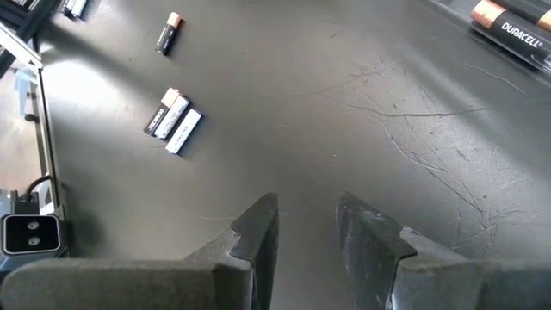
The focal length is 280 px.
[request] which direction should the robot hand go, and how much, to face the white battery at 192,119 straight on
Use cm.
[reply] 8.2 cm left / 0.2 cm up
[request] Along the line the hand is pointing, how far ahead of the fingertips does the white battery at 192,119 lie in cm?
[reply] about 13.8 cm
[request] Side offset from my fingertips to the copper-tipped battery at 521,37 in cm?
[reply] 11.0 cm right
[request] How much higher or lower than the tool line is the copper-tipped battery at 521,37, as seen by the wrist camera in cm?
[reply] 6.3 cm up
[request] Estimate how much forward motion is left before the fingertips come level with the copper-tipped battery at 521,37. Use cm.
[reply] about 5.2 cm
